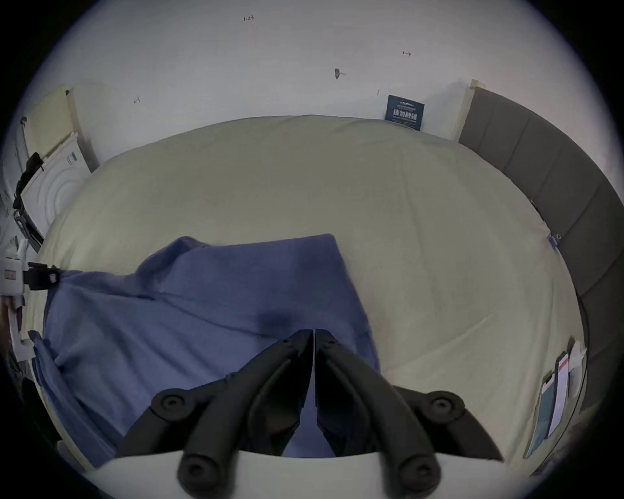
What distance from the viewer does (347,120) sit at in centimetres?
53.7

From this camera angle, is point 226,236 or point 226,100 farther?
point 226,100

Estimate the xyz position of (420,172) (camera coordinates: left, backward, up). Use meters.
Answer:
(-0.209, -0.296, 0.149)

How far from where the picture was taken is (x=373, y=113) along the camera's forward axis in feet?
2.000

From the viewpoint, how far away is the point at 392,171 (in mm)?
289

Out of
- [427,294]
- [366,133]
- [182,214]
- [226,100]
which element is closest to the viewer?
[427,294]

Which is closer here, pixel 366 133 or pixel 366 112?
pixel 366 133

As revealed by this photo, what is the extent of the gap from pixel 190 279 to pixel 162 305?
47mm

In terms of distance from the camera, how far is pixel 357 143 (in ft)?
1.208

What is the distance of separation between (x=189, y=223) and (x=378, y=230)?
234 millimetres

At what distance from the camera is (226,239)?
0.189 meters

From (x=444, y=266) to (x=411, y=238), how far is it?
0.051 m

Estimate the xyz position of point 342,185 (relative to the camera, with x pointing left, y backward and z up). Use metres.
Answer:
(-0.043, -0.252, 0.092)

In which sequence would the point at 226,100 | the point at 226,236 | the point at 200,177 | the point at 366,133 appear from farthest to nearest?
the point at 226,100 > the point at 366,133 > the point at 200,177 > the point at 226,236

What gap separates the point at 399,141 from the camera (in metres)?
0.410

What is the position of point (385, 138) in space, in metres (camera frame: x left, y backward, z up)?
(-0.198, -0.414, 0.300)

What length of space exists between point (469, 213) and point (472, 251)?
0.093 m

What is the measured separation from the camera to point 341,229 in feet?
0.657

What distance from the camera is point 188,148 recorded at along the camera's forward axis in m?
0.399

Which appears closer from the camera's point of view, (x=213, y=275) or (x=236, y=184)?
(x=213, y=275)

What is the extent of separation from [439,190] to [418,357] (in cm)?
27.4

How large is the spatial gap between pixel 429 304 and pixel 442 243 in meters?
0.088

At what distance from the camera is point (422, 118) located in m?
0.588
